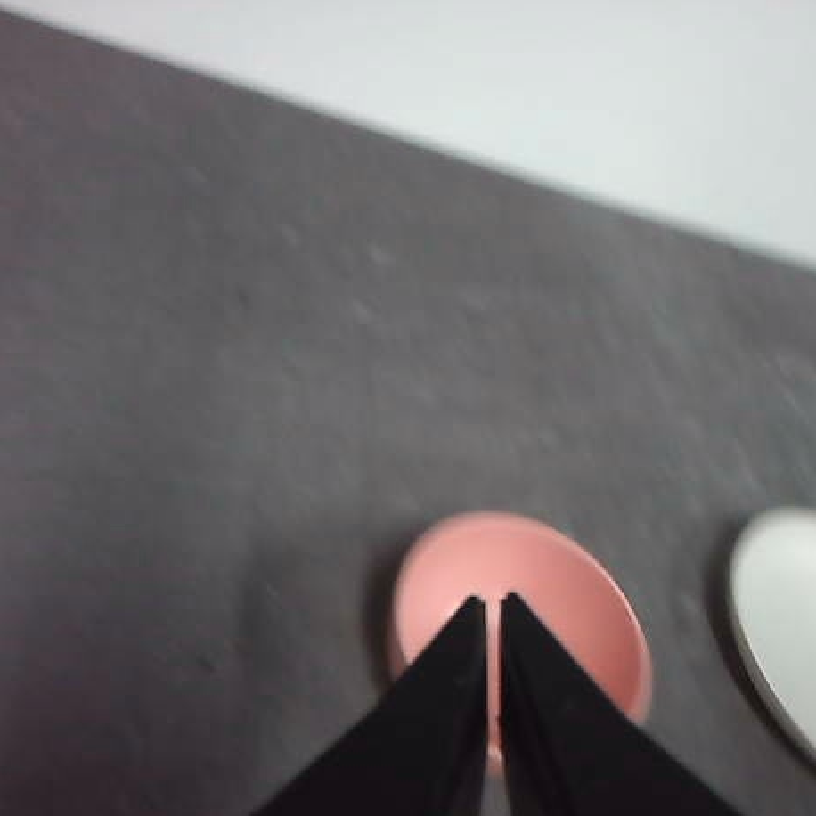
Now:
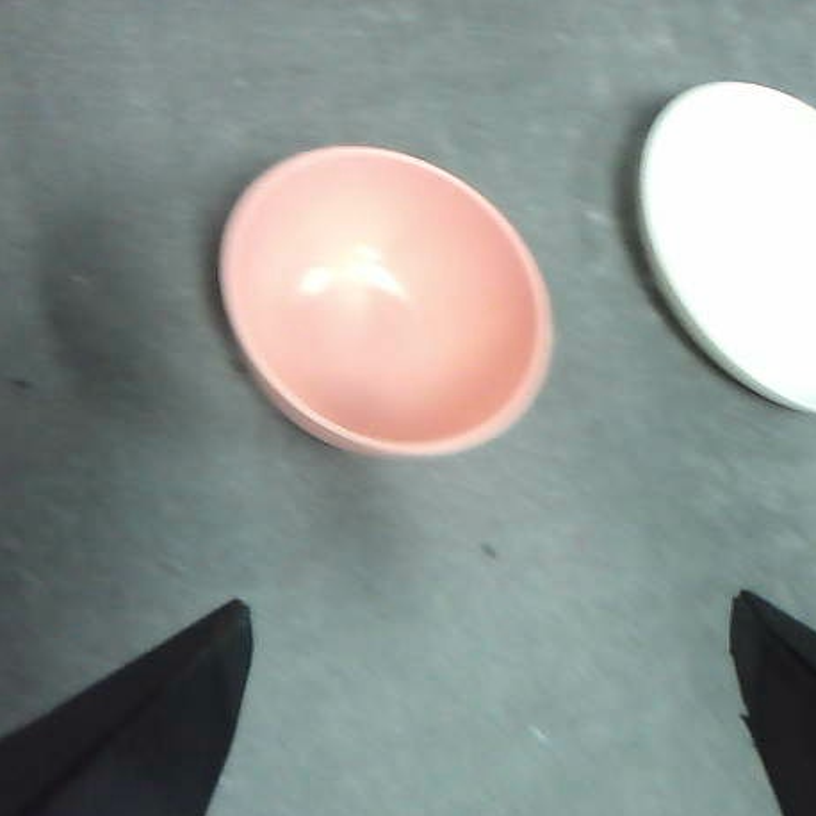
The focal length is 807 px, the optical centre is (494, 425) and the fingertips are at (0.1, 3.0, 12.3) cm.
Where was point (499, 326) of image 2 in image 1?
[609, 673]
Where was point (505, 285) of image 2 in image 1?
[616, 642]
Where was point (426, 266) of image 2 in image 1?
[556, 616]
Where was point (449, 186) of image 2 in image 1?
[579, 556]
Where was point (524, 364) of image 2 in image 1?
[625, 711]
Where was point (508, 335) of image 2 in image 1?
[614, 682]
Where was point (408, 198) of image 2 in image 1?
[545, 562]
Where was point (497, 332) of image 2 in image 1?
[607, 677]
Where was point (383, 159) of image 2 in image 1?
[530, 529]
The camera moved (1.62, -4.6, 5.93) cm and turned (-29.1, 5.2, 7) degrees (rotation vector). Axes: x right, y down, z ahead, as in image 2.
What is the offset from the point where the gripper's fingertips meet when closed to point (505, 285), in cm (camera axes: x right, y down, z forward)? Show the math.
In image 1: (616, 642)
Lens distortion: small
Corrected for the turn = (616, 642) rotated by (29.1, -5.2, -7) degrees = (540, 212)
Parallax in y = 212 − 285 = -73 px
Pixels from centre = 212 − 425 = -213 px
Depth = (focal length × move down − pixels from centre × move ahead) ÷ parallax = (807 × (-4.6) − (-213) × 5.93) ÷ (-73) = (-3712.2 − (-1263.09)) ÷ (-73) = -2449.11 ÷ (-73) = 33.5 cm
Right of the camera = (x − centre x) × depth ÷ focal length = (505 − 494) × 33.5 ÷ 807 = 0.5 cm
Down from the camera = (y − centre y) × depth ÷ focal length = (285 − 425) × 33.5 ÷ 807 = -5.8 cm
Offset = (right, down, depth) − fingertips = (0.5, -5.8, 33.5) − (0.1, 3.0, 12.3) = (0.4, -8.8, 21.2) cm
Between the fingers? no
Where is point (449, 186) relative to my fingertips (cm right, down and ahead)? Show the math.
In image 1: (579, 556)
Lens distortion: small
Corrected for the turn = (579, 556) rotated by (29.1, -5.2, -7) degrees = (496, 127)
Parallax in y = 127 − 186 = -59 px
Pixels from centre = 127 − 425 = -298 px
Depth = (focal length × move down − pixels from centre × move ahead) ÷ parallax = (807 × (-4.6) − (-298) × 5.93) ÷ (-59) = (-3712.2 − (-1767.14)) ÷ (-59) = -1945.06 ÷ (-59) = 33.0 cm
Right of the camera = (x − centre x) × depth ÷ focal length = (449 − 494) × 33.0 ÷ 807 = -1.8 cm
Down from the camera = (y − centre y) × depth ÷ focal length = (186 − 425) × 33.0 ÷ 807 = -9.8 cm
Offset = (right, down, depth) − fingertips = (-1.8, -9.8, 33.0) − (0.1, 3.0, 12.3) = (-1.9, -12.8, 20.7) cm
Between the fingers? no
